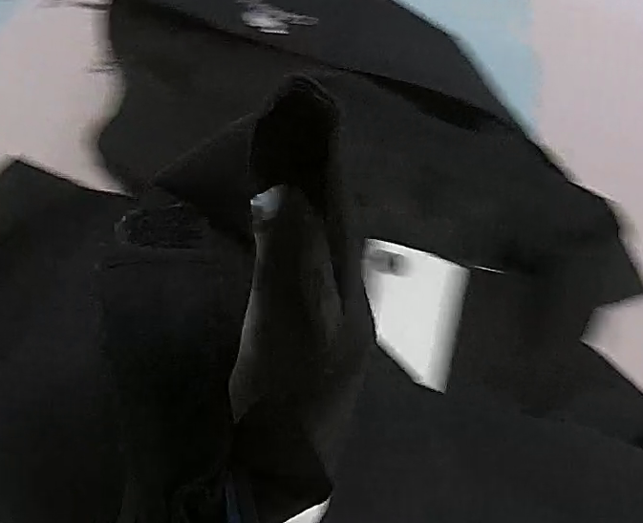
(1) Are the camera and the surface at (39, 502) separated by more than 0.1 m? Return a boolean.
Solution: true
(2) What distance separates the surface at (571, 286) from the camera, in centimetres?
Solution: 32.1 cm
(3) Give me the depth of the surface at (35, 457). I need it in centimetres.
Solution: 22.8 cm
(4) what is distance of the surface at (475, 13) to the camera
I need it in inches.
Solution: 20.2 in
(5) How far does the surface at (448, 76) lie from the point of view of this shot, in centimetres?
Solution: 38.8 cm
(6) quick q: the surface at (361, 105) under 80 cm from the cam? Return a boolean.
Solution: true
